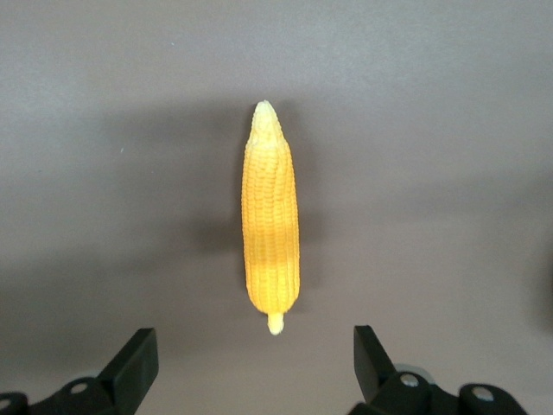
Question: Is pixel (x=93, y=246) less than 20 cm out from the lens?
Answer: No

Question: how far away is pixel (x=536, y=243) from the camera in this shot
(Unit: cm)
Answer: Approximately 32.3 cm

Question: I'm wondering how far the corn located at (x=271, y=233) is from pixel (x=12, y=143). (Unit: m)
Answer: Approximately 0.241 m

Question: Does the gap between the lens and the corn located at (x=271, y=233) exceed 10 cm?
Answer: Yes

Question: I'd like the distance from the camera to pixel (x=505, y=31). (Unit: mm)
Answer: Approximately 260 mm

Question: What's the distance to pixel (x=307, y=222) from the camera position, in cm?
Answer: Approximately 31.6 cm

